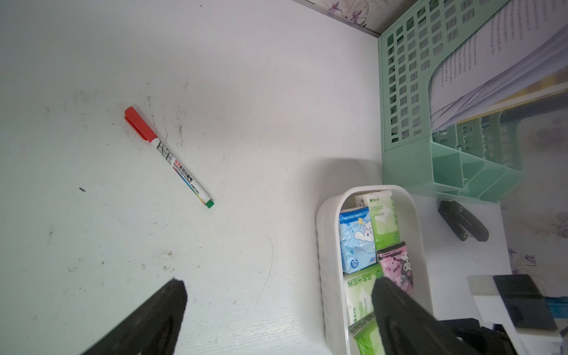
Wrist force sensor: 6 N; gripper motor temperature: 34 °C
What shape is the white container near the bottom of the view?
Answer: It is a long rectangle with rounded corners.
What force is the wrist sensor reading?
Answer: 6 N
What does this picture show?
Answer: A gripper's two dark fingers hang over a scuffed white tabletop with a marker, a white container of small colorful packets, a pale green plastic organizer holding papers, and a black stapler-like object.
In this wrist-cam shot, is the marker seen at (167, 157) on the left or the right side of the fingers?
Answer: Left
